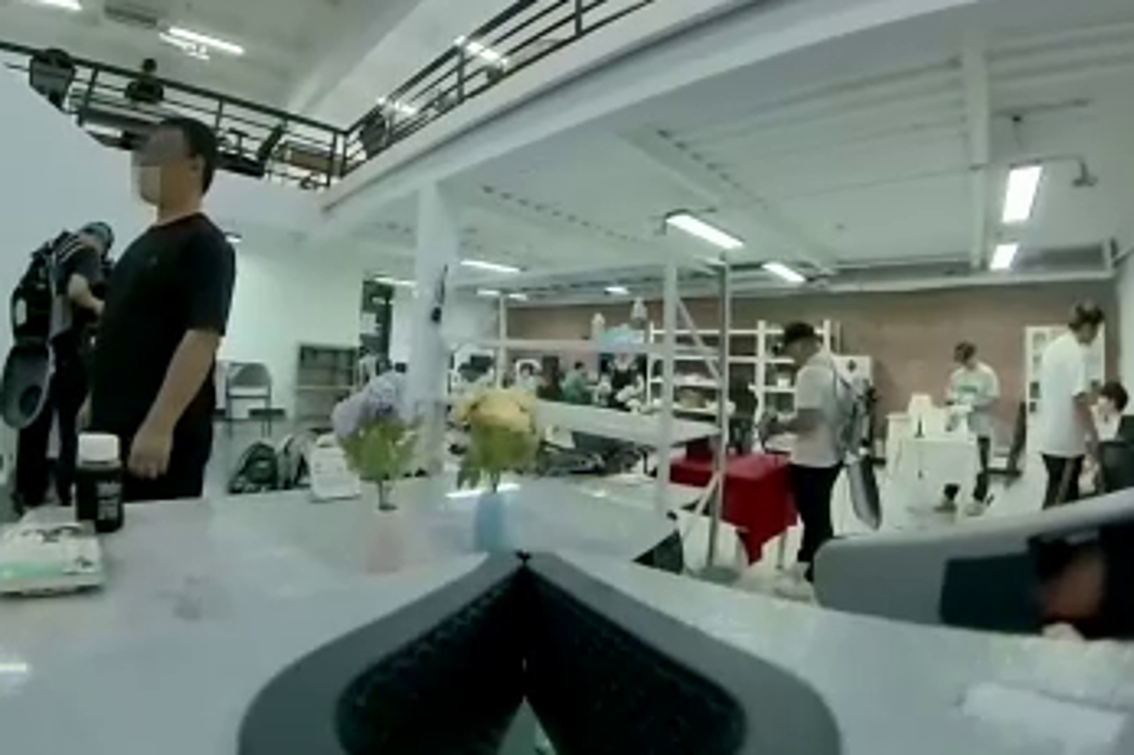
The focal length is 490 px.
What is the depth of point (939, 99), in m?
2.215
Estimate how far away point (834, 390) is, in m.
2.363
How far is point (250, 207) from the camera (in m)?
4.833
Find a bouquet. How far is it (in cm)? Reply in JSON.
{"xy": [498, 419], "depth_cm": 80.1}
